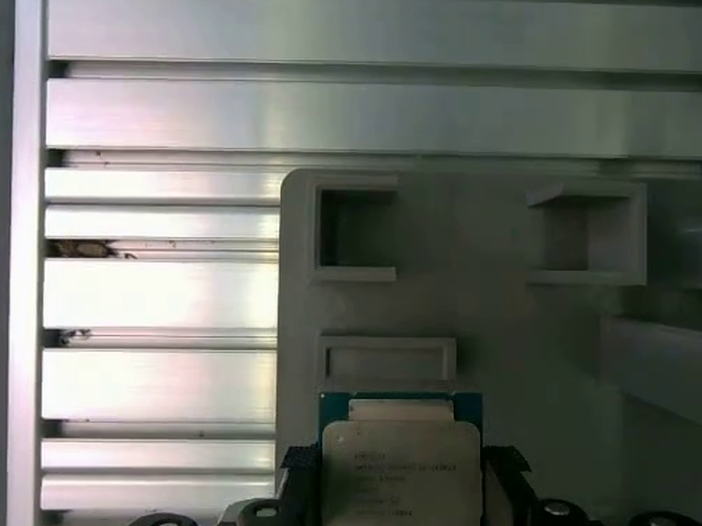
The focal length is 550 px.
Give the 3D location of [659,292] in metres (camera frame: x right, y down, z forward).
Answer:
(0.136, 0.013, 0.238)

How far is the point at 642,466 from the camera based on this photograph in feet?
0.78

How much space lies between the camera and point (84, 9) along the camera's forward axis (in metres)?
0.24

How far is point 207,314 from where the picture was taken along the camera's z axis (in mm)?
246

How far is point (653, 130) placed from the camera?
24.5cm

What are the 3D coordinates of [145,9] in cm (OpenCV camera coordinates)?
(-9.1, -11.3, 24.5)

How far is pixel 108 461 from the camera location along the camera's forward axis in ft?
0.81

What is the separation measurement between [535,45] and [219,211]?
16.0 centimetres

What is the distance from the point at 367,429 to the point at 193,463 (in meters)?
0.14

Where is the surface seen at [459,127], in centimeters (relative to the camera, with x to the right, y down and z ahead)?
(4.9, -6.1, 24.5)

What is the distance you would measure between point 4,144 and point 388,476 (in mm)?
221

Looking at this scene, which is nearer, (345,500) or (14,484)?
(345,500)

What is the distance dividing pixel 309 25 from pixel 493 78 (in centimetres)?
8.6

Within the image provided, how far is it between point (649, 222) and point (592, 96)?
0.06 m

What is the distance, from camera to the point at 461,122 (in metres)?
0.24

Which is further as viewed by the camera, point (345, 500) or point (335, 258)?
point (335, 258)

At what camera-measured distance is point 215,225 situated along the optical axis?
0.25 m

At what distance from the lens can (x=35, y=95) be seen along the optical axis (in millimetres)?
246

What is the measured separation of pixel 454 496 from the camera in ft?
0.46

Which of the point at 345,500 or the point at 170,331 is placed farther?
the point at 170,331

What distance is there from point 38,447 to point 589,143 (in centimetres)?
28.1
